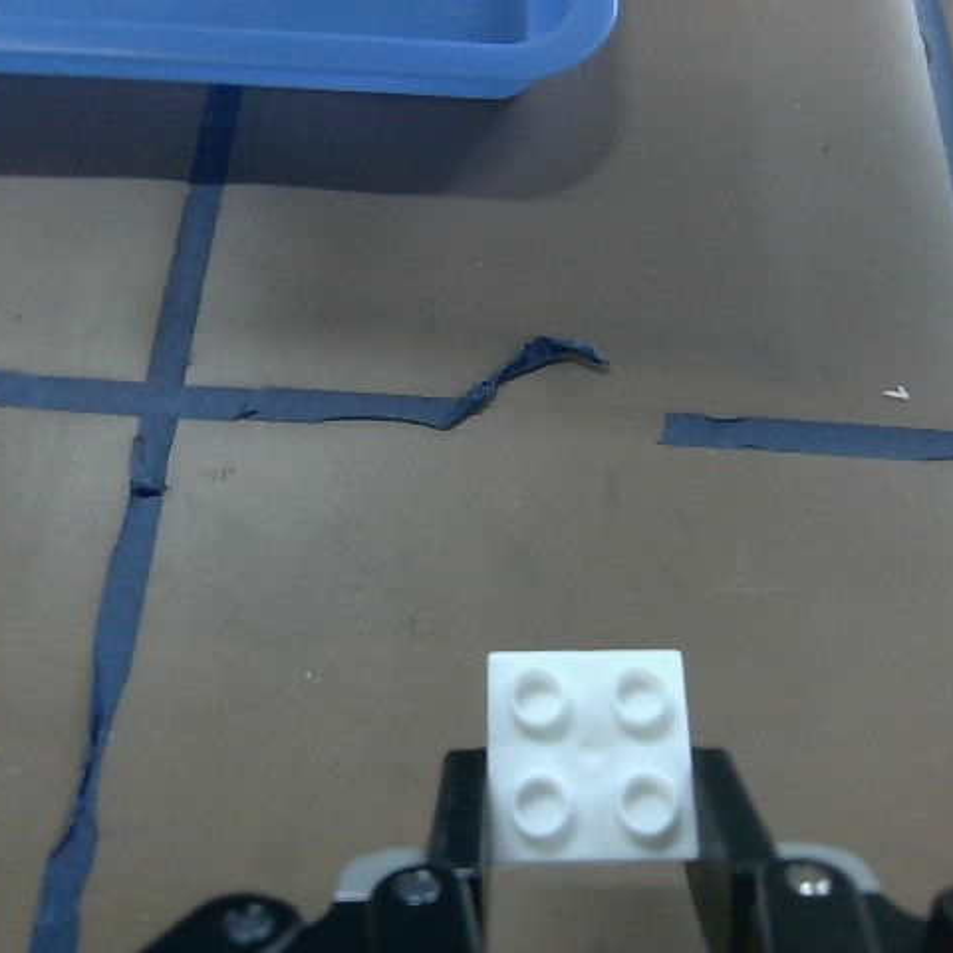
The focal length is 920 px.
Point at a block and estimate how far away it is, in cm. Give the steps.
Position in the image: (586, 725)
Opposite edges: (590, 652), (594, 860)
Apparent size = √((594 − 590)² + (860 − 652)²) = 208 px
True size ≈ 3.1 cm
Distance from the camera = focal length × true size / apparent size = 920 × 3.1 / 208 = 13.7 cm
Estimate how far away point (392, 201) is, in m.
0.28
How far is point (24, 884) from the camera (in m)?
0.20
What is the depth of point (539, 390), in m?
0.26
